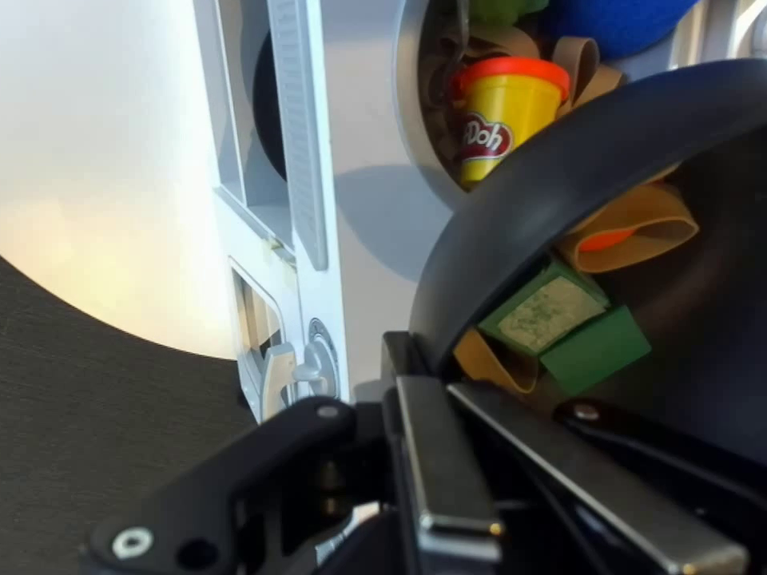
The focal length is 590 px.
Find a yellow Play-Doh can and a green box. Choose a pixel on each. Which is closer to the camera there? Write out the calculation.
Yellow Play-Doh can: pixel (511, 89), depth ≈ 26.7 cm
Green box: pixel (607, 344), depth ≈ 18.1 cm
Comparison: 18.1 < 26.7
Answer: green box
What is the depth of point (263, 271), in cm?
45.2
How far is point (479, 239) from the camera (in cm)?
13.6
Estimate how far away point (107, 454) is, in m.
1.60
